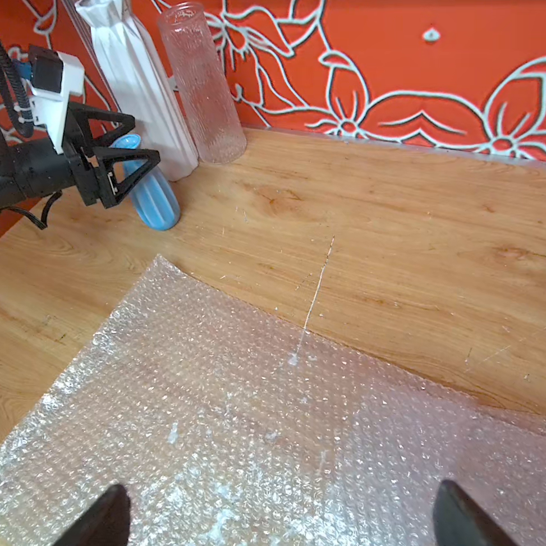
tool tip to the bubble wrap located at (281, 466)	10.7 inches.
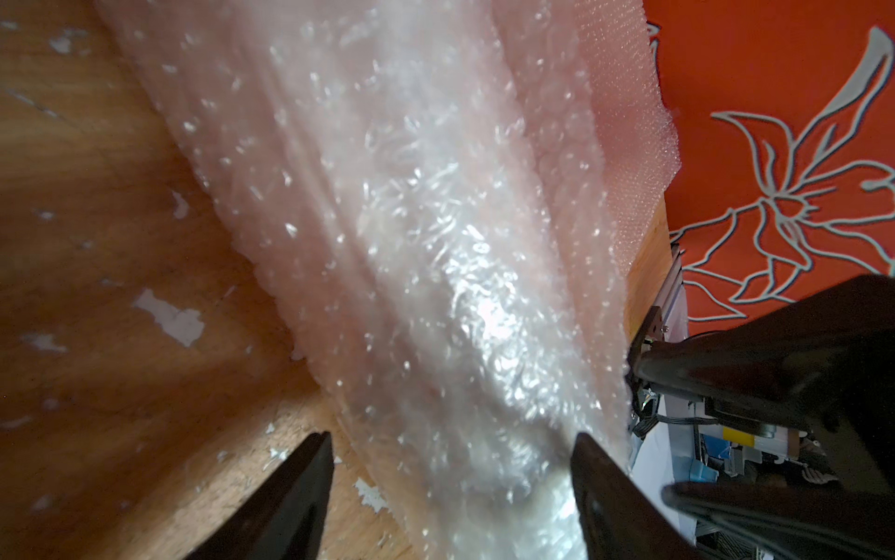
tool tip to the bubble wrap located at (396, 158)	3.1 inches.
